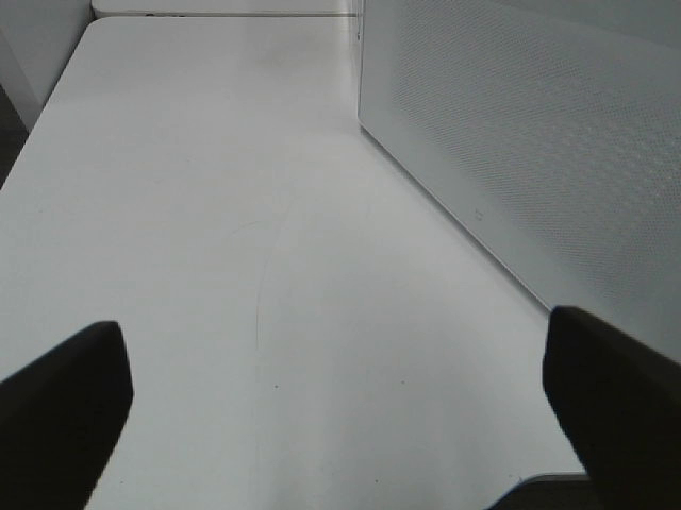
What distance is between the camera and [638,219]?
0.306 meters

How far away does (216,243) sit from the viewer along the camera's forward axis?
1.549 ft

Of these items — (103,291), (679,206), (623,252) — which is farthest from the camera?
(103,291)

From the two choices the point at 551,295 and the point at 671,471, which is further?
the point at 551,295

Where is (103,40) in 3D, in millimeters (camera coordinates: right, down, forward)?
(-308, -251, 695)

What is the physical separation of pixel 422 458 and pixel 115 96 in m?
0.515

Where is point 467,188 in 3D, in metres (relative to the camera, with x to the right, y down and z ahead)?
(0.110, -0.037, 0.448)

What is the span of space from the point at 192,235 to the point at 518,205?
28.2 centimetres

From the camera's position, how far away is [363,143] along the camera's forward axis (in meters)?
0.560

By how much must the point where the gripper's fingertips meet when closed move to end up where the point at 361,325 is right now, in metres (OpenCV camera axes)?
(0.018, 0.043, 0.297)

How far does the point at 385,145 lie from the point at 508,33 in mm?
214

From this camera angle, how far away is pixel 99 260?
0.460 metres

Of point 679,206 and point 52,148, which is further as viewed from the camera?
point 52,148

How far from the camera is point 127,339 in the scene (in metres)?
0.409

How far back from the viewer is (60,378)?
94mm

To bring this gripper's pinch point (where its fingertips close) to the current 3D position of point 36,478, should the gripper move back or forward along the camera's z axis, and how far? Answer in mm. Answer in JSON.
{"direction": "back", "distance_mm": 34}

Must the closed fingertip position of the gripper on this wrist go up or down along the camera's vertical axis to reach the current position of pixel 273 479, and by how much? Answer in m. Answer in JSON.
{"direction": "down", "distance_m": 0.129}

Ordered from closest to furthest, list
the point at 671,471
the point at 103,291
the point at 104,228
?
1. the point at 671,471
2. the point at 103,291
3. the point at 104,228

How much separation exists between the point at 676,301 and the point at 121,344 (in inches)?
12.04

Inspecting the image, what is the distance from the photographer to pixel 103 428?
109mm

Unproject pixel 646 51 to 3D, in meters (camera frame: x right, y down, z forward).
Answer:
(0.153, -0.090, 0.264)

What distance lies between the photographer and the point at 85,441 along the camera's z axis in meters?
0.102

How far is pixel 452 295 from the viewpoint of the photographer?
17.14 inches

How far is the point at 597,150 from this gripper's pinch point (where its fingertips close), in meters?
0.259

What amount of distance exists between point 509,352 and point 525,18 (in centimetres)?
23.7

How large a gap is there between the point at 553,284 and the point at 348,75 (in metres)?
0.367

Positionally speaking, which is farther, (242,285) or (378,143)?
(378,143)
